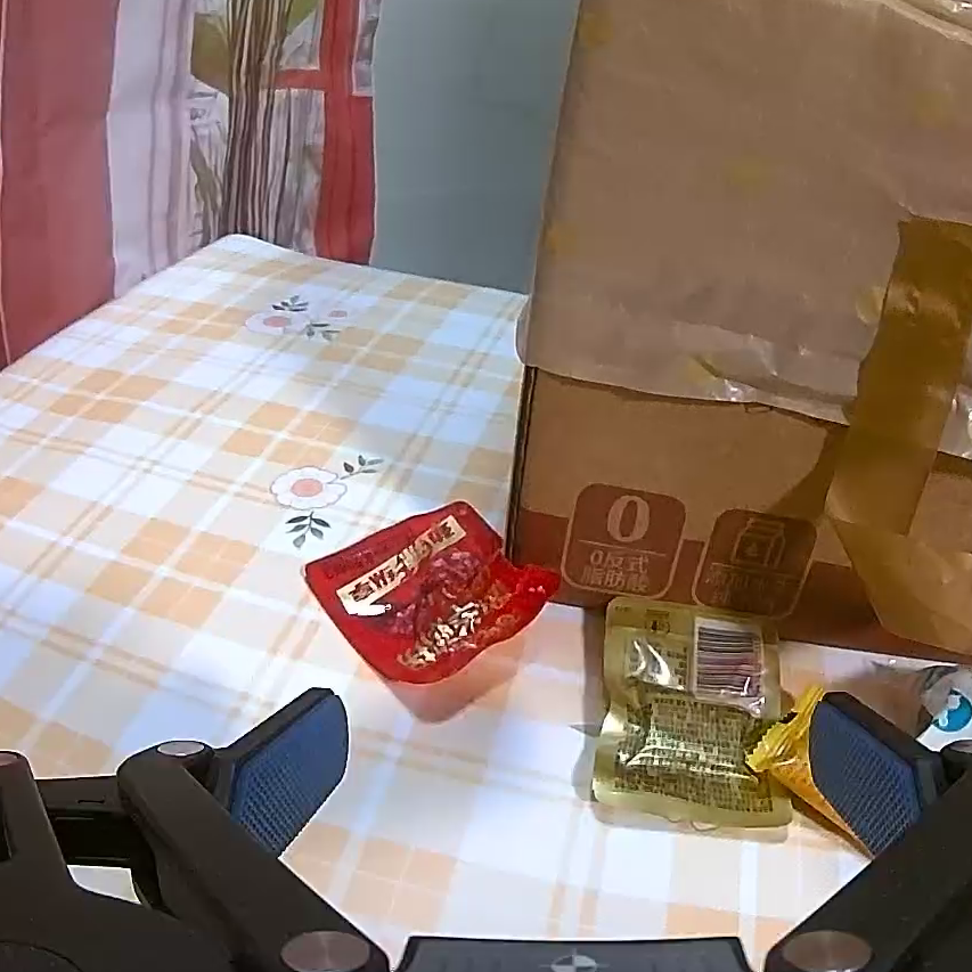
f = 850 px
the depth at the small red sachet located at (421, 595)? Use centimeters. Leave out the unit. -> 28.4
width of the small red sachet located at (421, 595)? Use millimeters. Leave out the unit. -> 63
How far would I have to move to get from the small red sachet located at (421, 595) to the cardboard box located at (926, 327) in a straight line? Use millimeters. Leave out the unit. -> 183
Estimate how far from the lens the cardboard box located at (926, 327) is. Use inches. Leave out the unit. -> 9.0
